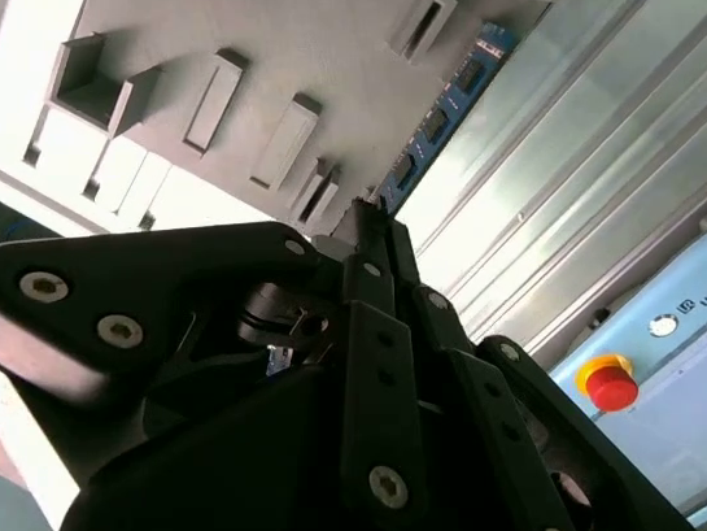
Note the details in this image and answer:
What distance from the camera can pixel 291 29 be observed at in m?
0.273

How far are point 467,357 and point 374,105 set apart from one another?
0.711ft

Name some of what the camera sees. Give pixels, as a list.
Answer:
- ram (448, 104)

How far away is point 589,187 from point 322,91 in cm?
17.4

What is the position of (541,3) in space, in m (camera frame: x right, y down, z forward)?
(0.096, -0.134, 0.267)

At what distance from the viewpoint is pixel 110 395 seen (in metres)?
0.070

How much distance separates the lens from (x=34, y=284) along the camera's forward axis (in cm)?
7.3

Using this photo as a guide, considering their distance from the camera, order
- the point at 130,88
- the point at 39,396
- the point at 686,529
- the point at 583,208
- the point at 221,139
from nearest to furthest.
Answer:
the point at 39,396 < the point at 686,529 < the point at 130,88 < the point at 221,139 < the point at 583,208

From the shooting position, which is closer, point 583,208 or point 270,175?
point 270,175

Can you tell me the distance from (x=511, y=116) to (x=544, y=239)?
8.6 cm

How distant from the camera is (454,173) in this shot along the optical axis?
0.318m

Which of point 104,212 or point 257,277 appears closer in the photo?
point 257,277

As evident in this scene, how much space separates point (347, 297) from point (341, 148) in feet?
0.684

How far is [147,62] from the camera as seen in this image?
0.923 feet

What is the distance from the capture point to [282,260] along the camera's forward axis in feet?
0.360

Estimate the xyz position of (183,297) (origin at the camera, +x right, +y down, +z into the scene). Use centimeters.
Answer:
(-3.1, 0.6, 9.2)

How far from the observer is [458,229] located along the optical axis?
0.337 metres

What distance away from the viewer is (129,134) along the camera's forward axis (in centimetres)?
30.2
